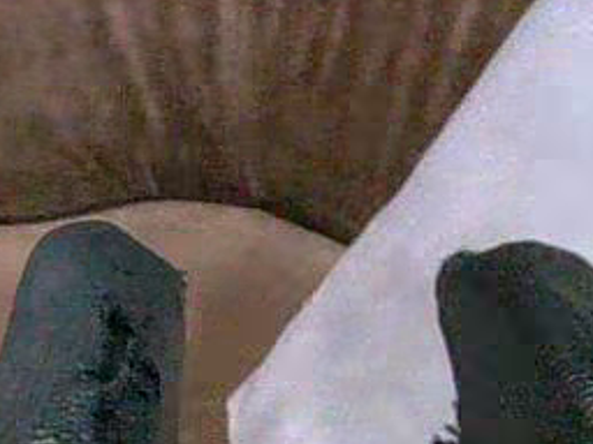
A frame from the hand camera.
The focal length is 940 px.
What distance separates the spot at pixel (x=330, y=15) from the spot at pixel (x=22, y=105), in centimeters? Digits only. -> 25.7
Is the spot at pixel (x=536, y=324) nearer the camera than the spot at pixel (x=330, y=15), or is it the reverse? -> spot at pixel (x=536, y=324)
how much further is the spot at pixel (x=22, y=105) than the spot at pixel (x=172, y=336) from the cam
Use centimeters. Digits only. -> 65.8
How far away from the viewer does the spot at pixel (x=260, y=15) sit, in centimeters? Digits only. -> 74.2
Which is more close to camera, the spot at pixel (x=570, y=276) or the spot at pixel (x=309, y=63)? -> spot at pixel (x=570, y=276)
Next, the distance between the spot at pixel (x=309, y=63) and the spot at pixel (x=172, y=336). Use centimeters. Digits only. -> 66.1
